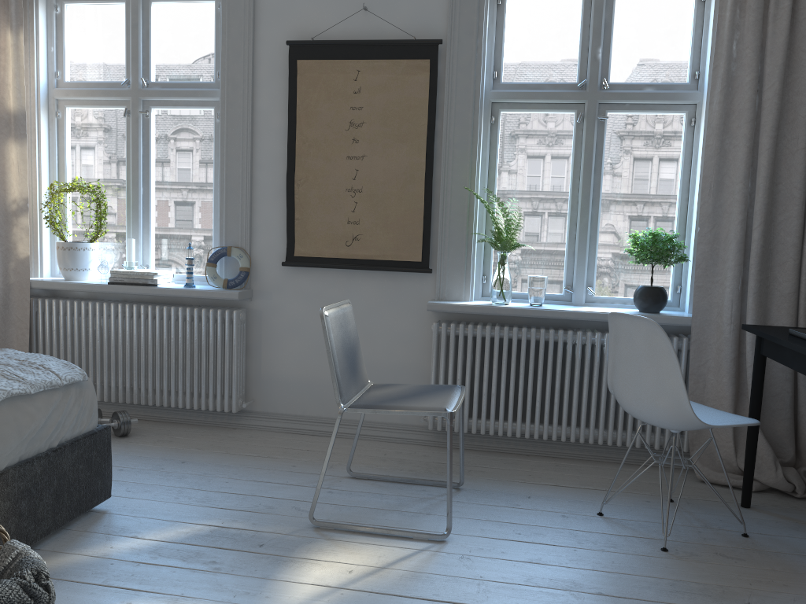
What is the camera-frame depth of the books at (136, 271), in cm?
376.2
